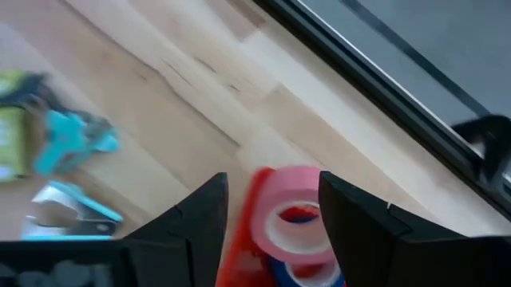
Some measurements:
Does the TCP fall short of the blue roll at (307, 274) after 3 cm along its heading? Reply YES or NO.
Answer:
YES
Does the TCP fall short of the pink tape roll at (291, 217) after 5 cm along its heading? Reply YES or NO.
Answer:
YES
right shift needed to reach the blue roll at (307, 274)? Reply YES or NO.
Answer:
YES
is the pink tape roll at (291, 217) on the gripper's right side
Reply YES or NO.
Answer:
YES
State the up/down offset of the blue roll at (307, 274) from the gripper's pointing line in the gripper frame. Tell me briefly.
Answer:
Estimate: 10.0 cm down.
